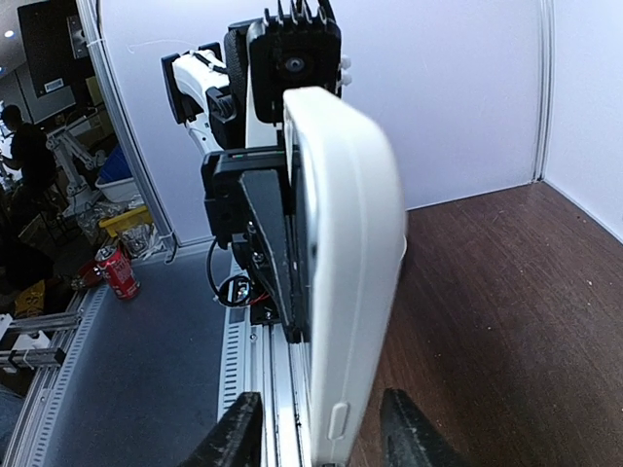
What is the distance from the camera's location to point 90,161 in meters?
1.03

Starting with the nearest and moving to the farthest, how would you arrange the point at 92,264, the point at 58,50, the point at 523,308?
the point at 523,308
the point at 58,50
the point at 92,264

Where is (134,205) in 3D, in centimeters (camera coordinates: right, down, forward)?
(-52.8, -7.5, 86.0)

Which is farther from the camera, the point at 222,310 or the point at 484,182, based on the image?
the point at 484,182

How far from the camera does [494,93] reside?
26.51 inches

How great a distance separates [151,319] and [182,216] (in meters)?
0.27

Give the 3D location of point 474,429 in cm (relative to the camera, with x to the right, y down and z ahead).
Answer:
(19.5, 24.4, 32.4)

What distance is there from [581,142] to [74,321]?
1.26 meters

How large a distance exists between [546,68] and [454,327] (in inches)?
27.55

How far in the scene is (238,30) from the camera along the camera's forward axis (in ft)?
0.61

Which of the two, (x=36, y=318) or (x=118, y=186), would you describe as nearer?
(x=36, y=318)

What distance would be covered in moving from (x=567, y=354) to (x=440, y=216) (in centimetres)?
41.3

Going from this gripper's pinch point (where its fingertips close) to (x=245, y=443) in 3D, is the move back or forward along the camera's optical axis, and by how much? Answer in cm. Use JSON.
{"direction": "back", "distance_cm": 2.5}

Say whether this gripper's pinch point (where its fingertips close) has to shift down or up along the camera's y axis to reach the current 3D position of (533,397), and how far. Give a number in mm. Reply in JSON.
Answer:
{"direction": "down", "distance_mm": 164}

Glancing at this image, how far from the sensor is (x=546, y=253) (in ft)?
1.77

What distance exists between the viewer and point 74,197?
106.5 cm

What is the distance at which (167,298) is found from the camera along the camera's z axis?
62.9 centimetres

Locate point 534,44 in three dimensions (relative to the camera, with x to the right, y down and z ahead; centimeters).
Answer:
(54.8, -47.0, 60.9)

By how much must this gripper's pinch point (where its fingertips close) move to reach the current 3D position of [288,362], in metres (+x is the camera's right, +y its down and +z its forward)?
(-0.043, 0.141, 0.373)

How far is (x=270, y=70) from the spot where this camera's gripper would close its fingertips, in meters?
0.13

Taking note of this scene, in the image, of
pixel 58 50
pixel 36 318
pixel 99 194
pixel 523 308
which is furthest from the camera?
pixel 99 194

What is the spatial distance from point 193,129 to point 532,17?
0.82m

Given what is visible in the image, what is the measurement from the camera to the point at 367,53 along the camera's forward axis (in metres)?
0.60

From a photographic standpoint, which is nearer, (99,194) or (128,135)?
(128,135)

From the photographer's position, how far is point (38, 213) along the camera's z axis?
2.95m

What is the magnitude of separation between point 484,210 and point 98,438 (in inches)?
34.60

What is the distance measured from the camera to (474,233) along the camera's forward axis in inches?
24.92
